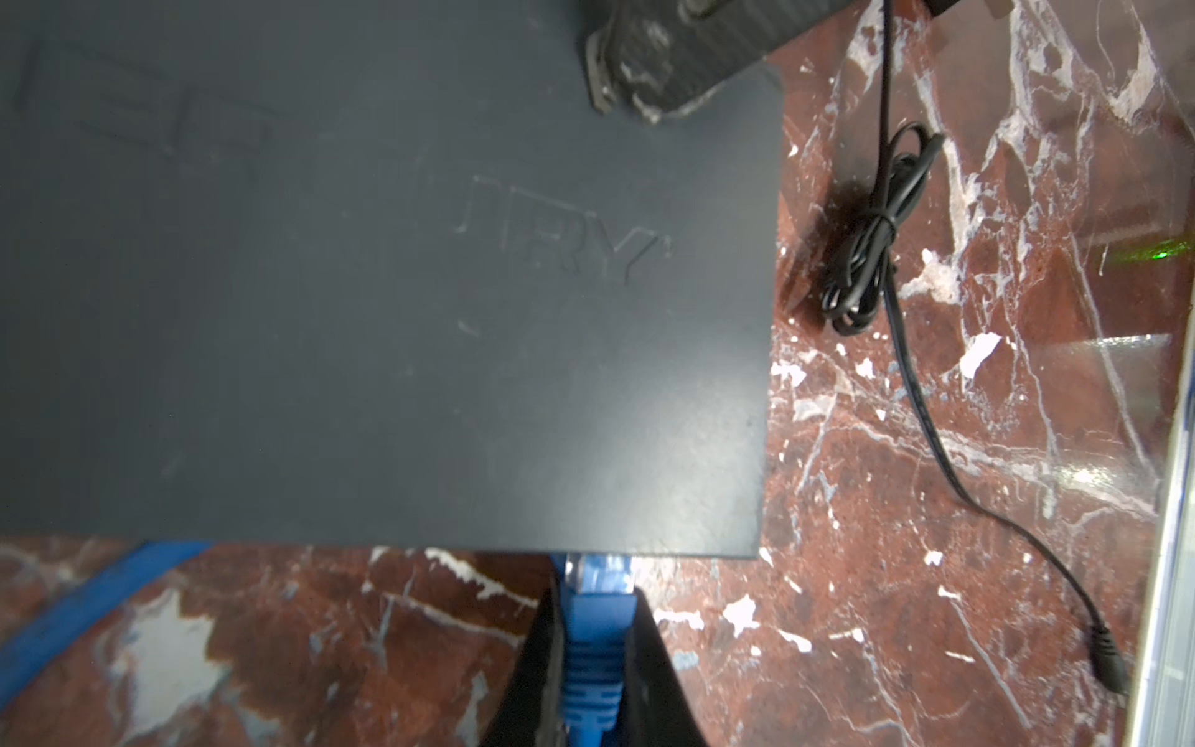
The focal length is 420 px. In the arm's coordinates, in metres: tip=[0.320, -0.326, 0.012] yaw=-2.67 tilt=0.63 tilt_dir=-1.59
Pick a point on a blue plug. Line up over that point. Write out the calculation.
Blue plug: pixel (595, 621)
Going straight down, the gripper lands at: (591, 615)
Gap right in the picture ≈ -0.005 m
Gap up in the picture ≈ 0.006 m
Picture right, in the arm's axes = (cos(yaw), sin(yaw)) = (cos(-2.67), sin(-2.67)) = (-0.891, -0.454)
Picture up, in the arm's axes = (-sin(yaw), cos(yaw)) = (0.454, -0.891)
Move = gap right * picture right + gap up * picture up = -0.005 * (-0.891, -0.454) + 0.006 * (0.454, -0.891) = (0.007, -0.003) m
New position = tip + move = (0.320, -0.326) + (0.007, -0.003) = (0.327, -0.329) m
Length of the move = sqrt(0.007^2 + (-0.003)^2) = 0.008 m
Lined up before the move (within 0.02 m)? 0.008 < 0.02, so yes
